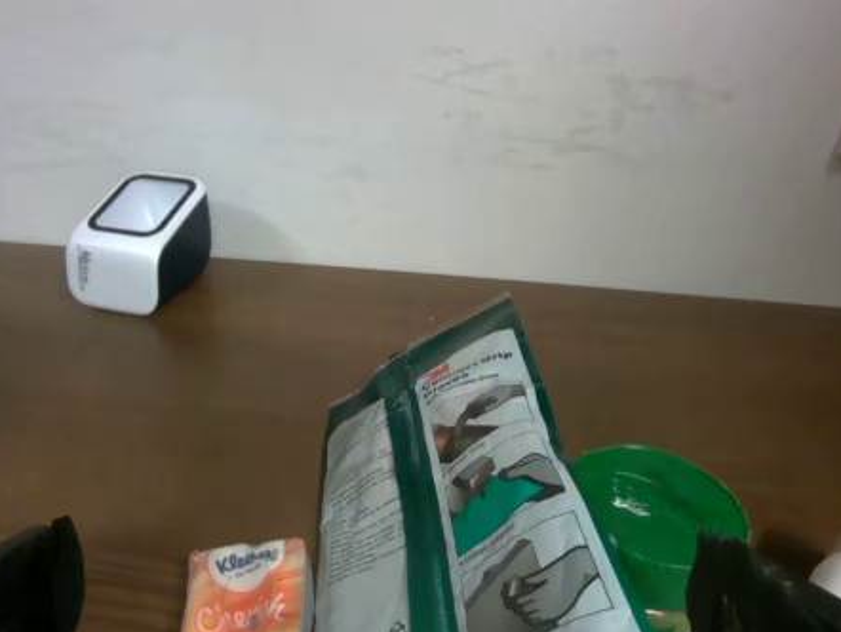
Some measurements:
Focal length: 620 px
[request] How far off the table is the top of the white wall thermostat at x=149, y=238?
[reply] It reaches 8.6 cm.
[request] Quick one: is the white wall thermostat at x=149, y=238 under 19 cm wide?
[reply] yes
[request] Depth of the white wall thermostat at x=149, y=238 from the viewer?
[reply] About 51.0 cm.
